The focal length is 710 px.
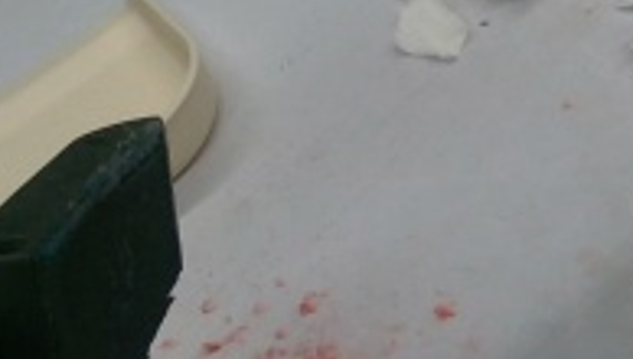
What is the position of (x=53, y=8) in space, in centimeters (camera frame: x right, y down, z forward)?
(-10.7, -7.0, 30.4)

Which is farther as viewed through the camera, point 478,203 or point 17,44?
point 17,44

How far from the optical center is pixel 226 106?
222 mm

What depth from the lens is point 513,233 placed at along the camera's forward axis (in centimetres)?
15.7

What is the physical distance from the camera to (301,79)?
8.62 inches

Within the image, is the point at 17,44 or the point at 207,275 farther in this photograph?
the point at 17,44

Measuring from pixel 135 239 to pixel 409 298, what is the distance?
0.249 ft

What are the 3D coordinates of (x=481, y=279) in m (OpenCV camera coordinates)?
(0.037, 0.022, 0.153)

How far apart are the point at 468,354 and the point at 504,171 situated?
0.049 metres

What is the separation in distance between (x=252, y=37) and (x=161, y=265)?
0.149 metres

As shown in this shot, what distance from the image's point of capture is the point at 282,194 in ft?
0.624

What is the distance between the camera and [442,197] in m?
0.171

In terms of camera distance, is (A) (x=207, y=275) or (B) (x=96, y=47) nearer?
(A) (x=207, y=275)

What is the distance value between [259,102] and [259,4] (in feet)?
0.171

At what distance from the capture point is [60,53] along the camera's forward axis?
27.8 centimetres

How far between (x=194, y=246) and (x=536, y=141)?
0.302ft

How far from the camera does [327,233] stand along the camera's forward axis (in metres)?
0.176

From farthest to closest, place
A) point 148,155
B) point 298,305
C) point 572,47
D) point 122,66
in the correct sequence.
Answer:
point 122,66
point 572,47
point 298,305
point 148,155

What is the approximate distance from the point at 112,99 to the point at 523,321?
159mm

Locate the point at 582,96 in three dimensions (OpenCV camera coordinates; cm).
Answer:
(6.8, -2.1, 17.7)

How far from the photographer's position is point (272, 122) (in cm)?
21.1

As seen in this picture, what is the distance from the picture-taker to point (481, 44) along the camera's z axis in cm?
20.2

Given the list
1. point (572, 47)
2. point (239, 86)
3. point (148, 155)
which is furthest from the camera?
point (239, 86)
